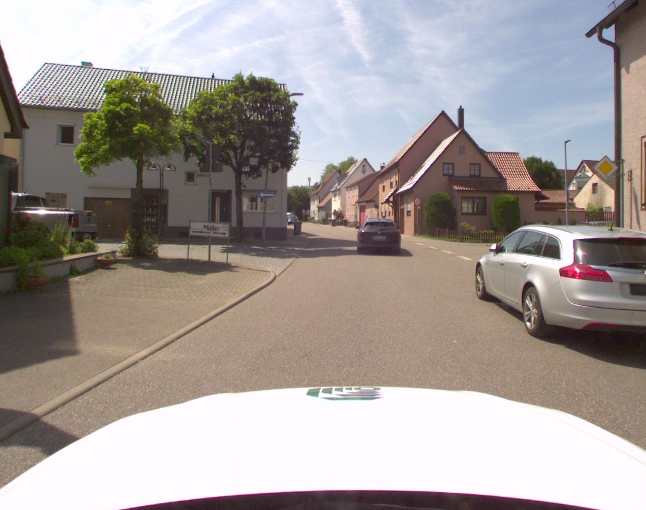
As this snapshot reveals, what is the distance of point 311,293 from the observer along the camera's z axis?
30.9 feet

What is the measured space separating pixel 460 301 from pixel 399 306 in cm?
129

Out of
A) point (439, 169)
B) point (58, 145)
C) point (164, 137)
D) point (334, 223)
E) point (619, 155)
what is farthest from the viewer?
point (334, 223)

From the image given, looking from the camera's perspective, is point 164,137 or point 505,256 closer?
point 505,256

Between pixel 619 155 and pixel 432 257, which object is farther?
pixel 432 257

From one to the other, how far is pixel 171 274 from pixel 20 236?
367cm

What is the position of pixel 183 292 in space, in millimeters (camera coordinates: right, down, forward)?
(-2701, 699, 9069)

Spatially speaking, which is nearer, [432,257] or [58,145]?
[432,257]

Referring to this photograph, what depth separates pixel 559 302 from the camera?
5406mm

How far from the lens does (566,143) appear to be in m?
26.4

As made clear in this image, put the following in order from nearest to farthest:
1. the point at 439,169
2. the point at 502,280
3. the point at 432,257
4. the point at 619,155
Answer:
the point at 502,280 < the point at 619,155 < the point at 432,257 < the point at 439,169

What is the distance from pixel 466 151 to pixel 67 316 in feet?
106

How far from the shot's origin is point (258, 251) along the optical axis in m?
19.7

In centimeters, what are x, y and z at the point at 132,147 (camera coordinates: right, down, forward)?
(-542, -305, 1295)

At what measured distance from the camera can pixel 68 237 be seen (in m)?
12.3

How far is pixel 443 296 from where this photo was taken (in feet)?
29.2

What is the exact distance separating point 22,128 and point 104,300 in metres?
7.78

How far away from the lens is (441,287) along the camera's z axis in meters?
10.0

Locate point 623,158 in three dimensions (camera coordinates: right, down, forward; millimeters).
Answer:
(6962, -2197, 10110)

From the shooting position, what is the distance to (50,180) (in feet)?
75.7

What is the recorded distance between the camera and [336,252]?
1994 cm

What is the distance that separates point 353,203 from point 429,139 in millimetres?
26022

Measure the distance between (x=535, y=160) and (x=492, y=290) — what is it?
147 ft
